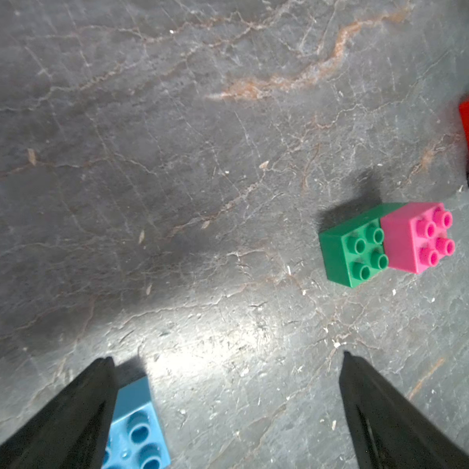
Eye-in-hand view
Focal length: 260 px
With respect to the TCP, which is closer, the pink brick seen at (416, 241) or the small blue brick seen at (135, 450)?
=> The small blue brick
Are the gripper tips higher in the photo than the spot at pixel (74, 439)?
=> Yes
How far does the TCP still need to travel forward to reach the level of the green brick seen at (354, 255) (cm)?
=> 7.0cm
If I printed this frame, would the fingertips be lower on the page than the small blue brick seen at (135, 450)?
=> No
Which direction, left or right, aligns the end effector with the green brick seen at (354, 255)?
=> Right
